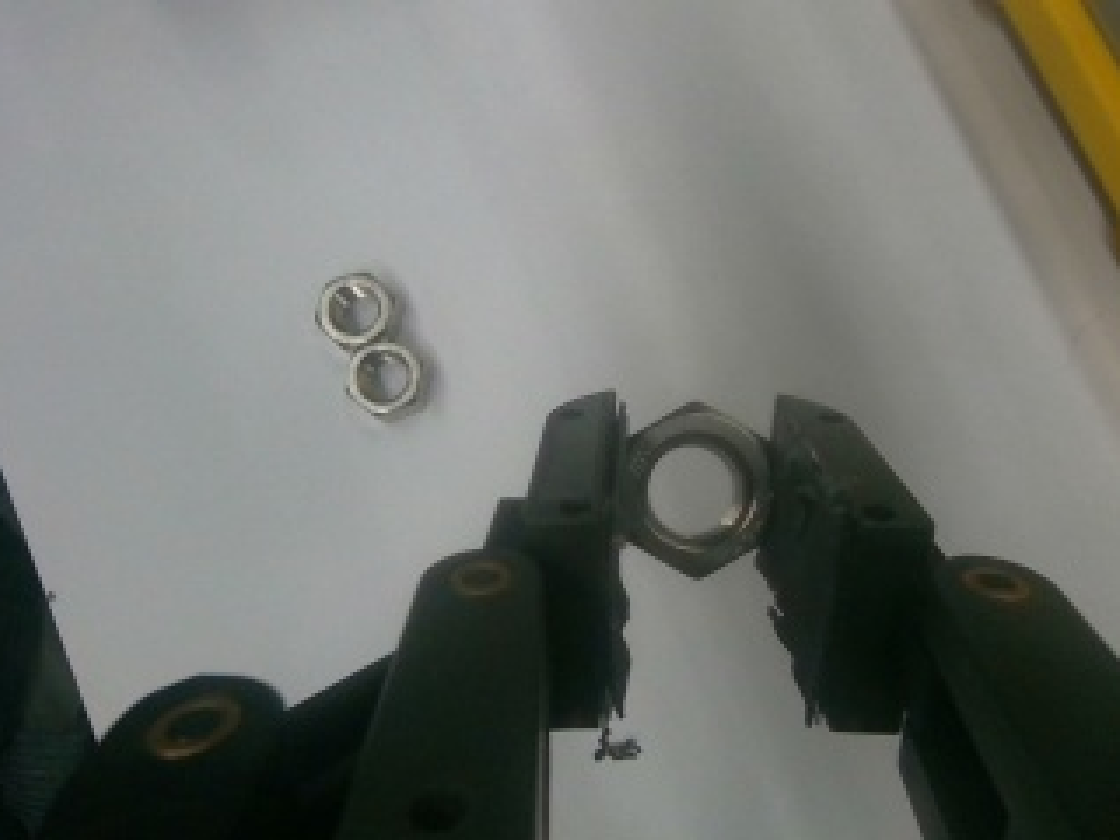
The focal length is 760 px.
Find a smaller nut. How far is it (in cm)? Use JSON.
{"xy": [358, 306], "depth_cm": 22.7}
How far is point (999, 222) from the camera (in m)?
0.24
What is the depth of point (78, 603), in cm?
21.3
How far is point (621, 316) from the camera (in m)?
0.23
